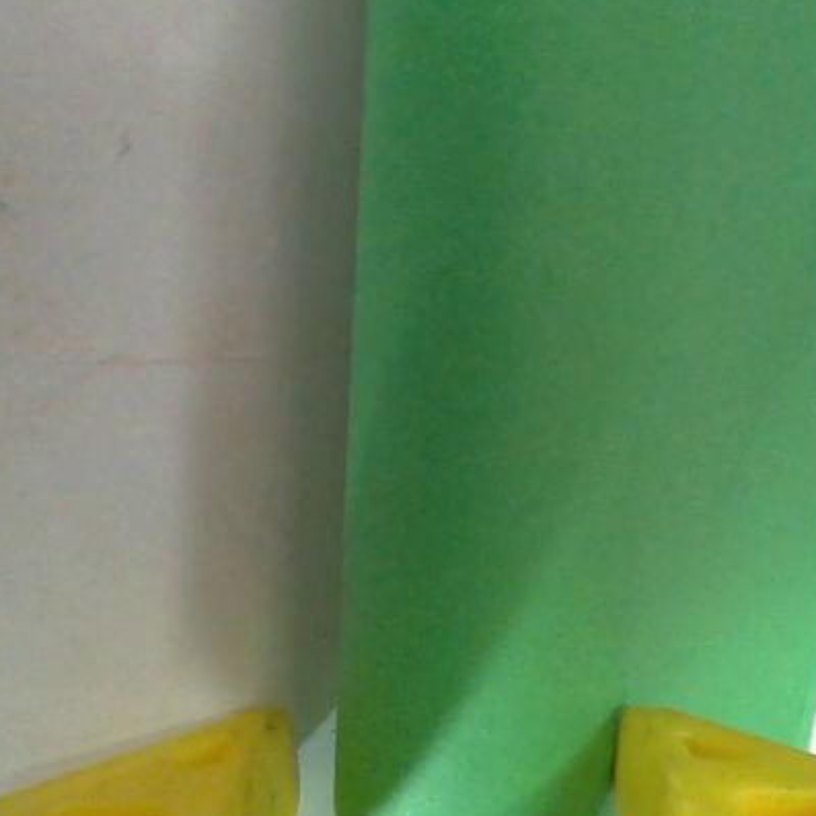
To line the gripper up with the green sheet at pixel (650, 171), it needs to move 21 millimeters to the right.
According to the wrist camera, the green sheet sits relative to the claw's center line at 61 millimeters up.
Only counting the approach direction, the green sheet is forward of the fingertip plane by 22 millimeters.
